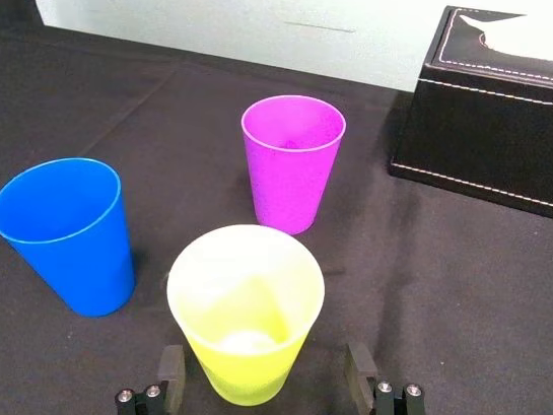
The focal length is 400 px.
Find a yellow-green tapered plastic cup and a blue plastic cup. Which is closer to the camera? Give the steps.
Yellow-green tapered plastic cup: pixel (246, 313), depth ≈ 21.9 cm
Blue plastic cup: pixel (68, 237), depth ≈ 18.2 cm
Comparison: 18.2 < 21.9
Closer: blue plastic cup
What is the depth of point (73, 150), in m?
0.37
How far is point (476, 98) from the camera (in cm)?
26.3
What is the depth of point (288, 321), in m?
0.21
